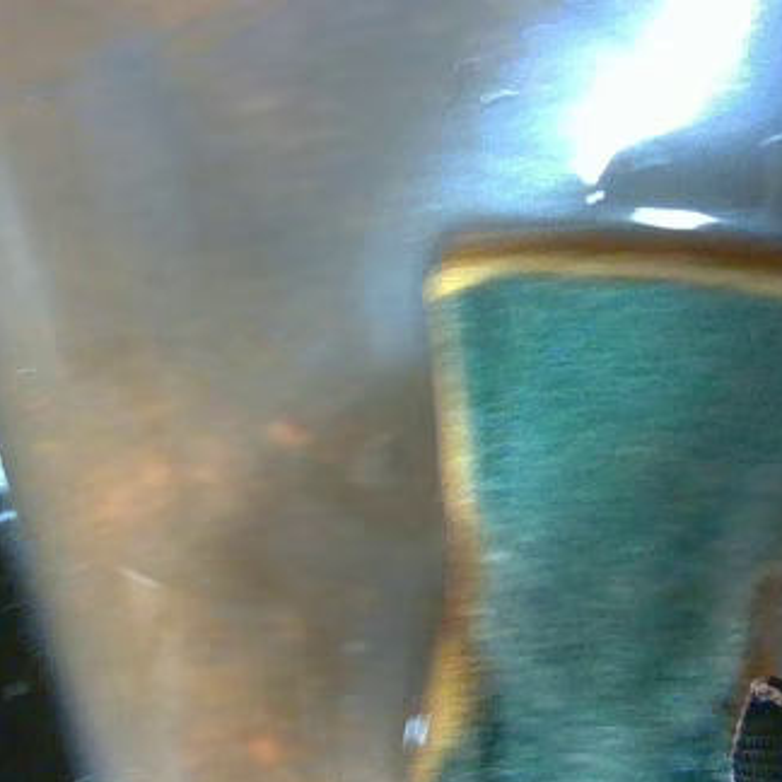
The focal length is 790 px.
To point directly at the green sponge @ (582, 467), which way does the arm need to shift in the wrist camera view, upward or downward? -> Up.
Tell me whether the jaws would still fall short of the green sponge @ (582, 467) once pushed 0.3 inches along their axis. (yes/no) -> Yes.
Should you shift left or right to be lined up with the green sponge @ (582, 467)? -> Right.
